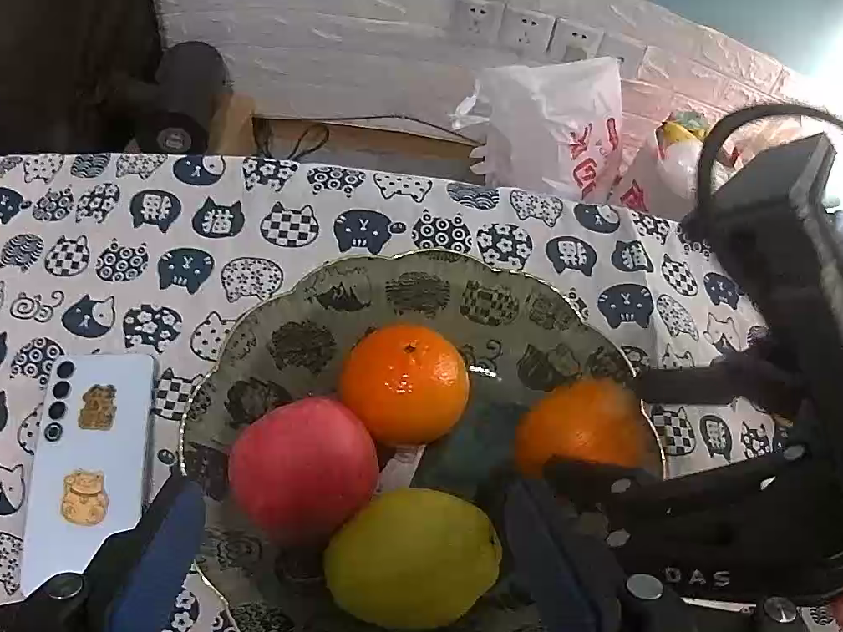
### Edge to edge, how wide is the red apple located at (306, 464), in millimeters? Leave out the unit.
67

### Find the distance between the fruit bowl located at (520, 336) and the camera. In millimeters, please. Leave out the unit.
322

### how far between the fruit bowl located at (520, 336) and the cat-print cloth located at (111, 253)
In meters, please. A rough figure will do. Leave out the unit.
0.29

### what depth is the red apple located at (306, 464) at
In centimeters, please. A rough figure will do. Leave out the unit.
22

